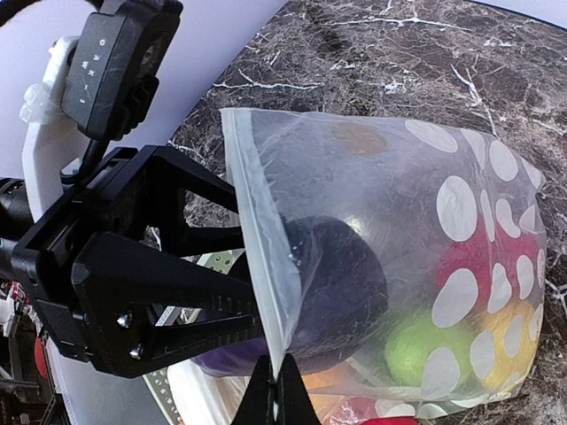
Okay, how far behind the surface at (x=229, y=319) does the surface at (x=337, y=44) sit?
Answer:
Around 0.353 m.
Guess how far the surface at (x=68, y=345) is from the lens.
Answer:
Around 0.096 m.
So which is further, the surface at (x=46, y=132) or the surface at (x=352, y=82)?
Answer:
The surface at (x=352, y=82).
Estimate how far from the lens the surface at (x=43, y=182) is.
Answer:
Around 0.091 m.
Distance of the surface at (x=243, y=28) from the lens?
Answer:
Around 0.635 m.
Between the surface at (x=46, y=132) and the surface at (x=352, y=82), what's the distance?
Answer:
Around 0.427 m.
